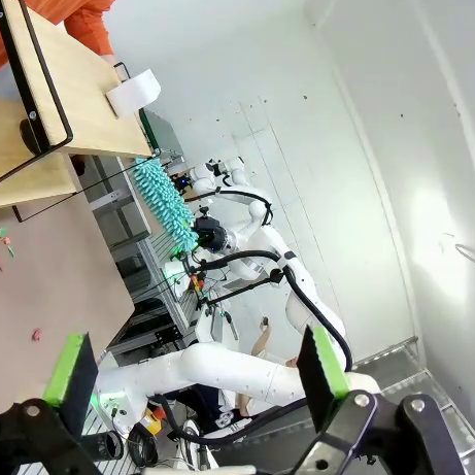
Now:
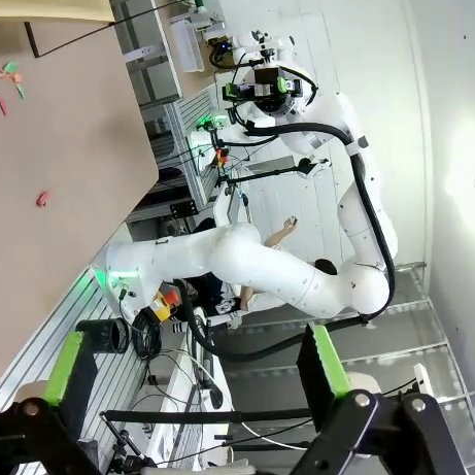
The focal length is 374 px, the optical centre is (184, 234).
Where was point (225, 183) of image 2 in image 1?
[205, 305]
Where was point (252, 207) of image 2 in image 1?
[237, 323]
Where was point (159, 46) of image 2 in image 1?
[125, 190]
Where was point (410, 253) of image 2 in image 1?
[400, 332]
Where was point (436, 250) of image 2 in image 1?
[423, 322]
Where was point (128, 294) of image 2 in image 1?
[119, 412]
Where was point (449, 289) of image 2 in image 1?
[443, 353]
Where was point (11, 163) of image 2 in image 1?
[10, 307]
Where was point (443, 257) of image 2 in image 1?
[431, 326]
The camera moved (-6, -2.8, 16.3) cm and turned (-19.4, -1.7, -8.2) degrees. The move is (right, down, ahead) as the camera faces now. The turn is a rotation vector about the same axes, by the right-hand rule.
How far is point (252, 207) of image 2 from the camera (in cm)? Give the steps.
Match in image 1: (237, 323)
Lens distortion: small
Corrected for the turn = (237, 323) rotated by (19.4, 1.7, 8.2) degrees = (243, 202)
Shift in x = 243 - 252 = -9 px, too small to triangulate
Estimated depth ≈ 391.7 cm
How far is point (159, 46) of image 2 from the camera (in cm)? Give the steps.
Match in image 1: (125, 190)
Lens distortion: too large to triangulate
Estimated depth ≈ 174.1 cm
